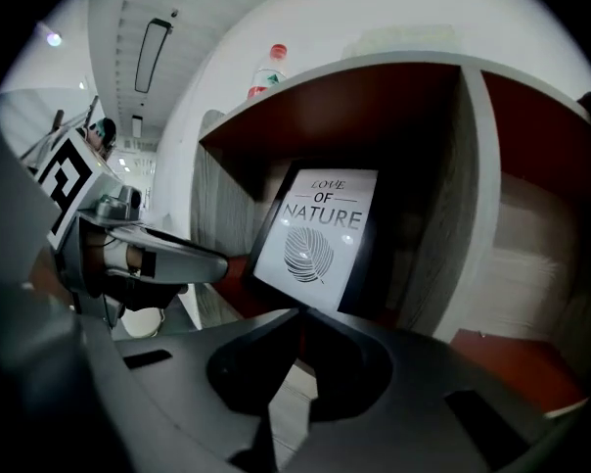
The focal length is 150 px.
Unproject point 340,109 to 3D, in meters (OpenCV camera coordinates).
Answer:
(0.037, -0.105, 0.096)

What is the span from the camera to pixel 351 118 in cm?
10.7

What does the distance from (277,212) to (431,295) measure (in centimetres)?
19.4

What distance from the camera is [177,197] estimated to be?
79.6cm

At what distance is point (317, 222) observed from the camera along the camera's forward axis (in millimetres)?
173

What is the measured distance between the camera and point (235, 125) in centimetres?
14.4

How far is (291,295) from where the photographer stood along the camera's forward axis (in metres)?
0.16

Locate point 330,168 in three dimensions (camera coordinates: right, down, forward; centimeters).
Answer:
(4.7, -9.2, 18.8)

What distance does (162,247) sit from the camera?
3.50 inches

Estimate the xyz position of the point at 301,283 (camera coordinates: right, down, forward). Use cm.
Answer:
(0.7, 5.2, 15.9)

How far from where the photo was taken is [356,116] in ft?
0.33

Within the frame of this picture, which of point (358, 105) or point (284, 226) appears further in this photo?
point (284, 226)

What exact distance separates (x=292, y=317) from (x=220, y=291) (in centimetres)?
12.2

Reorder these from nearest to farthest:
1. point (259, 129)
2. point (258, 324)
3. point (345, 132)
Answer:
point (258, 324) < point (345, 132) < point (259, 129)

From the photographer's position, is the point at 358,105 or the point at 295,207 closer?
the point at 358,105

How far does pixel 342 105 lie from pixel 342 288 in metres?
0.16

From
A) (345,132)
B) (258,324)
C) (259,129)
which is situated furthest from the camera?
(259,129)

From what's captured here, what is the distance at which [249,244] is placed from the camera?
322 mm

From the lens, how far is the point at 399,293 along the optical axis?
0.529 ft

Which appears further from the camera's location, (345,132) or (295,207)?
(295,207)

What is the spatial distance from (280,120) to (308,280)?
0.565 ft

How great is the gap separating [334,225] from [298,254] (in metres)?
0.05

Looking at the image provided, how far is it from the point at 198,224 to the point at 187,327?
1.18m
